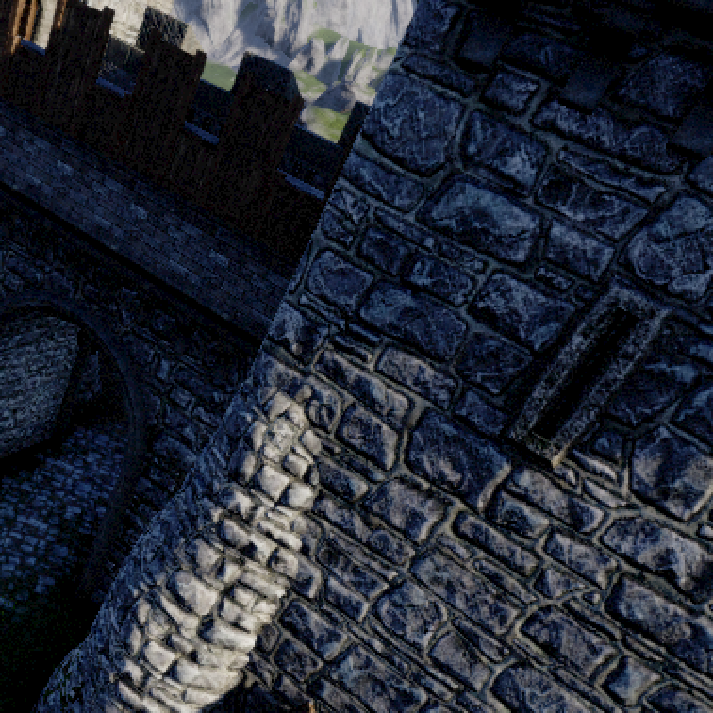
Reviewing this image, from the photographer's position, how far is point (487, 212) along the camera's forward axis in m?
6.43

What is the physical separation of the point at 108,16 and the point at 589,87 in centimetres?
817

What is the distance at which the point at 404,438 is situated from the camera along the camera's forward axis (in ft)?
23.4

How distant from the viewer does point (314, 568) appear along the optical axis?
784 centimetres

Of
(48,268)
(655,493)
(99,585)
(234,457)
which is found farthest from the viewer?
(99,585)

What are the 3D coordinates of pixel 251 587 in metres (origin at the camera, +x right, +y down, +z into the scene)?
(-1.44, 3.13, 7.90)

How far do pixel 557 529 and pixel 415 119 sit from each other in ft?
14.9

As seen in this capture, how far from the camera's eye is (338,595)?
780cm

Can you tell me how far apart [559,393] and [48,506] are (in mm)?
14616

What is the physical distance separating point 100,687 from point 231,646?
2.52m

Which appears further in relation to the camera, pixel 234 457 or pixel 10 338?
pixel 10 338

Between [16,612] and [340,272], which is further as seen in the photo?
[16,612]

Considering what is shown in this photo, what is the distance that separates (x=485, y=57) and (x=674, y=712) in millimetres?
6919

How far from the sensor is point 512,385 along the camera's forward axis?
6.69m

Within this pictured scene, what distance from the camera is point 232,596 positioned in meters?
7.96

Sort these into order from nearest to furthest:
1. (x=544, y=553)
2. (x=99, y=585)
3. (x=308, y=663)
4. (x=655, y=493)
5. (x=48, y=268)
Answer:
(x=655, y=493), (x=544, y=553), (x=308, y=663), (x=48, y=268), (x=99, y=585)

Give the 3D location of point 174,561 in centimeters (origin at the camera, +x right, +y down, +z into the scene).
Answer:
(-257, 289, 807)

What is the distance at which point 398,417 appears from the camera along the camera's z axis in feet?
23.3

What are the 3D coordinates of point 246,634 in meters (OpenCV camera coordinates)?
(-1.58, 3.94, 8.22)

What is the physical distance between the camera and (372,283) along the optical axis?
22.7 feet

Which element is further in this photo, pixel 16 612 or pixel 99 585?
pixel 99 585

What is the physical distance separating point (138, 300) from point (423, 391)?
23.5ft

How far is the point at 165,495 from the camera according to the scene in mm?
12465
